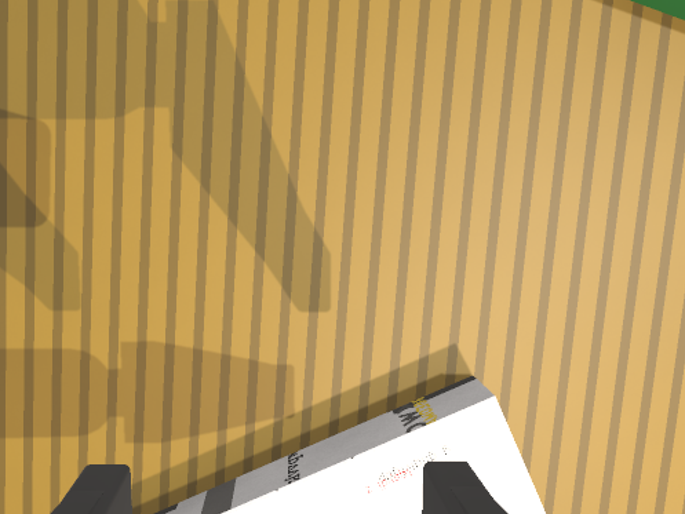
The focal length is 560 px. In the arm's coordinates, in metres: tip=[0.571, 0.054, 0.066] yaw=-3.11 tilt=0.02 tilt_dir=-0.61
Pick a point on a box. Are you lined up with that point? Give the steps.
Box: at (338, 509)
Where the gripper would land: (280, 393)
Gap right in the image ≈ 0.017 m
Gap up in the image ≈ -0.028 m
Image right, in the arm's axes = (cos(yaw), sin(yaw)) = (cos(-3.11), sin(-3.11)) = (-1.000, -0.032)
Image up, in the arm's axes = (-sin(yaw), cos(yaw)) = (0.032, -1.000)
Move = gap right × image right + gap up × image up = 0.017 × (-1.000, -0.032) + (-0.028) × (0.032, -1.000) = (-0.018, 0.027) m
Goal = tip + move = (0.571, 0.054) + (-0.018, 0.027) = (0.553, 0.081) m
Distance to move = √((-0.018)² + 0.027²) = 0.032 m
Lined up (within 0.02 m)? 0.032 ≥ 0.02, so no
